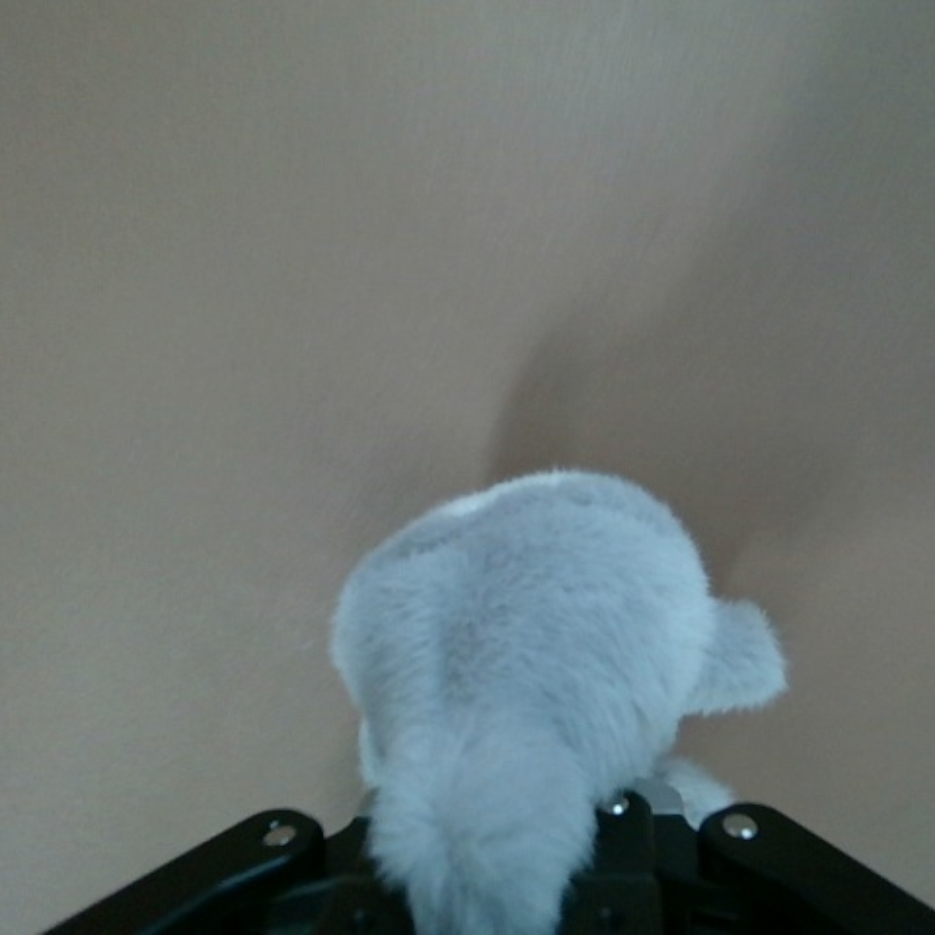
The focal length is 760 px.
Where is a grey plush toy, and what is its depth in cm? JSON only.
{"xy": [530, 637], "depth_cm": 12.2}
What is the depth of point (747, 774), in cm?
21.8
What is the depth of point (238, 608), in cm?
21.1
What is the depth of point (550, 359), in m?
0.193
